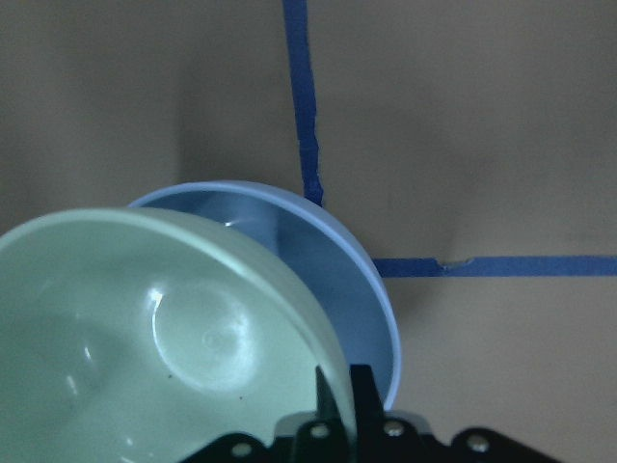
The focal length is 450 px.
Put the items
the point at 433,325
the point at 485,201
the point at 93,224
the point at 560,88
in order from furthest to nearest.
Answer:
the point at 433,325 > the point at 485,201 > the point at 560,88 > the point at 93,224

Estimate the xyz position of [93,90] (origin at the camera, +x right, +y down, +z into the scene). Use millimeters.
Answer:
(-106, -66, 213)

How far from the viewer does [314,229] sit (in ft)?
0.651

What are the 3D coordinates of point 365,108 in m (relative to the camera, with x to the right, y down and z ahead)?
(0.022, -0.051, 0.189)

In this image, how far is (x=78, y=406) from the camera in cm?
17.7

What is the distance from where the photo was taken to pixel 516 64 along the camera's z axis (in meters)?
0.171

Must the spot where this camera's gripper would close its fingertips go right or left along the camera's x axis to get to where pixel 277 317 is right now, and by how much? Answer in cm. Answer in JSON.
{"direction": "left", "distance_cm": 2.5}

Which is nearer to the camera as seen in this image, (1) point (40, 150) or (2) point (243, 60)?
(2) point (243, 60)

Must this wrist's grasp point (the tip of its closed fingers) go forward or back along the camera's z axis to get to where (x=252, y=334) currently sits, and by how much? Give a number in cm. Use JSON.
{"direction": "forward", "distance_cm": 2.4}

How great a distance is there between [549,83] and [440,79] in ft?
0.135

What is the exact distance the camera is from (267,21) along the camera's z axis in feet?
0.608

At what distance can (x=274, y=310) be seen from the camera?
17.2 centimetres

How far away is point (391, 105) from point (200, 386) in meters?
0.147

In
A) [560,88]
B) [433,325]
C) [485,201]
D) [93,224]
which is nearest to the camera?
[93,224]

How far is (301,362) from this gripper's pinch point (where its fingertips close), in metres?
0.020

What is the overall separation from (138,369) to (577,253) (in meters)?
0.197

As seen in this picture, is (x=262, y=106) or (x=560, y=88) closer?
(x=560, y=88)

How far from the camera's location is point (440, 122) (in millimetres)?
184

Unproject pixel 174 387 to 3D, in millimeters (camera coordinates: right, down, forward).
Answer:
(-62, 71, 198)

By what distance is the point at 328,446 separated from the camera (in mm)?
108

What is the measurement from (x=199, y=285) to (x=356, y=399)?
8.3 centimetres

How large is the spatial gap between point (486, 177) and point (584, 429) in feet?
0.456

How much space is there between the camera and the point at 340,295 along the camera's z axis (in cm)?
20.7

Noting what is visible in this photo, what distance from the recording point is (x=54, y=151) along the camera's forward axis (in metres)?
0.230

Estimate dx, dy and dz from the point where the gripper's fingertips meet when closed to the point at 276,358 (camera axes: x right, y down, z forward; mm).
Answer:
(-26, -8, 18)

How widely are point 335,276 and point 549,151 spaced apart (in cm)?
10.4

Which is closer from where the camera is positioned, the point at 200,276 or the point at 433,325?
the point at 200,276
